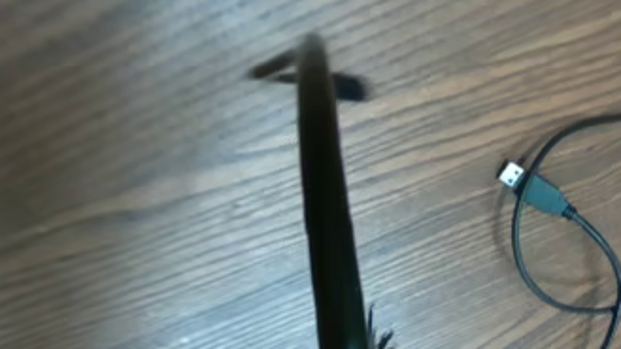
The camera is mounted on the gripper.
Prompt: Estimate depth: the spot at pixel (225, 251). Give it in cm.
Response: 31.4

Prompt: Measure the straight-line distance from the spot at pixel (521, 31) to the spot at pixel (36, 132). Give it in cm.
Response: 24.2

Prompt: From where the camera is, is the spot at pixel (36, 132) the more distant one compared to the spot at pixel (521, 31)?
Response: No.

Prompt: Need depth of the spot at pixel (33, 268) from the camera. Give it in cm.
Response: 29.3

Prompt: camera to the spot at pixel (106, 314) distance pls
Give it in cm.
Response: 30.8

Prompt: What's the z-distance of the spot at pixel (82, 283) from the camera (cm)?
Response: 30.1

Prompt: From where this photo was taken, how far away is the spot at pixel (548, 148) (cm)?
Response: 34.3

